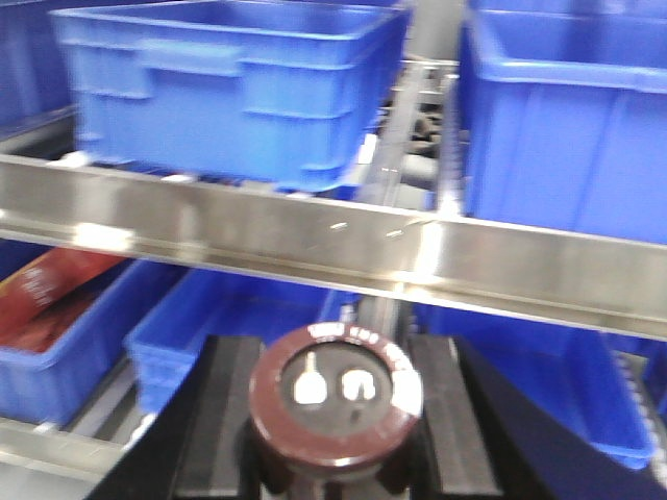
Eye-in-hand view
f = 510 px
[request] What depth does the camera see the surface at 82,340 at?
[reply] About 91.1 centimeters
[request] Locate a shelf with one point.
[reply] 313,238
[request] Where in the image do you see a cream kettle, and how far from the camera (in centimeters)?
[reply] No cream kettle in view
[request] Locate a blue bin and estimate the distance from the camera (centimeters).
[reply] 245,303, 122.2 centimeters
